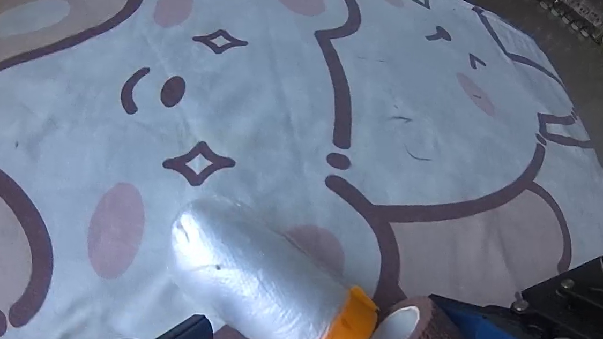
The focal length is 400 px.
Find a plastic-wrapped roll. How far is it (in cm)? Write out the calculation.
Position in the image: (248, 276)
Endpoints: (236, 329), (296, 246)
Span in the image = √((296 − 236)² + (329 − 246)²) = 102 px
Physical span ≈ 4.1 cm
Depth = focal length × physical span ÷ span in the image = 400 × 4.1 ÷ 102 = 16.1 cm
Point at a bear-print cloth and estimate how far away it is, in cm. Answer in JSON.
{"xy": [105, 80], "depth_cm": 19.8}
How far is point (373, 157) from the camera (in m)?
0.251
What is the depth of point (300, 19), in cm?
28.3
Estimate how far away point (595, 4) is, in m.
1.063
